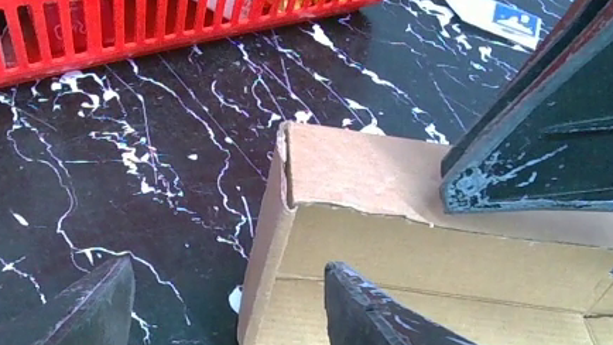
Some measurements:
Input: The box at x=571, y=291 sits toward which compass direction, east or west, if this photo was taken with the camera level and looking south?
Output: West
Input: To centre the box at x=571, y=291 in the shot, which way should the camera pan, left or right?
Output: Right
